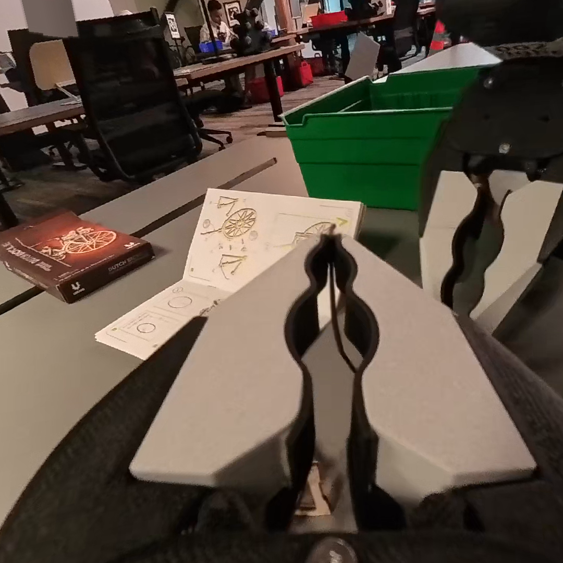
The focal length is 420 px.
The range from the camera to the point at [330, 519] is 18.1 cm.
The point at [552, 247] sits 19.0 cm from the camera.
The point at [98, 459] has a depth from the camera of 7.1 cm.
Between the point at [540, 389] and the point at [350, 470], the one closer to the camera is the point at [540, 389].
The distance between the lens and the point at [505, 225] is 20.5 cm.
Taking depth into account, the point at [540, 389] and the point at [219, 66] are 309.5 cm apart.
From the point at [505, 225] to the point at [330, 519] it is 16.6 cm.
